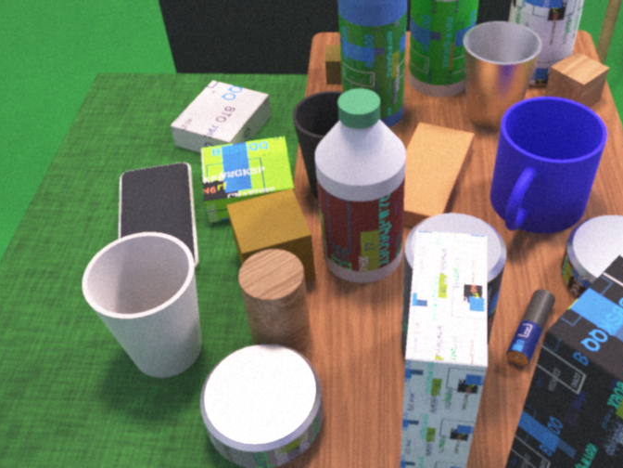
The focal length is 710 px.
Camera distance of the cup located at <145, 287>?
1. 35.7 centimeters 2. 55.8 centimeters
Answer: 2
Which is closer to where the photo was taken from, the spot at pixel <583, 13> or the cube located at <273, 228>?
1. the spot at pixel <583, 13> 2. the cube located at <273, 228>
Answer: 2
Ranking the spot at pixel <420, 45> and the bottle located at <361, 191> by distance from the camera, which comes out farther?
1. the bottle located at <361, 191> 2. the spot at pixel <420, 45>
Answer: 2
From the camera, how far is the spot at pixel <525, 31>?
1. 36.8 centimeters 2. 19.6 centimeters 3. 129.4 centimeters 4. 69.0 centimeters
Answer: 4
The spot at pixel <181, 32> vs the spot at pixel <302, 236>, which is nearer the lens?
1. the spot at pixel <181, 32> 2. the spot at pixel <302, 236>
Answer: 2
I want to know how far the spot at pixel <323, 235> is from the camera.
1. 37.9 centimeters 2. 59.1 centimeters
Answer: 2
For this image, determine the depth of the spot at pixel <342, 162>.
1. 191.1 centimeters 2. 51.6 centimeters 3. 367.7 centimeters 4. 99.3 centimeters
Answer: 2
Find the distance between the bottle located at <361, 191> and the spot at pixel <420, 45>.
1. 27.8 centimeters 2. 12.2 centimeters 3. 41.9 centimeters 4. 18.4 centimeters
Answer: 1
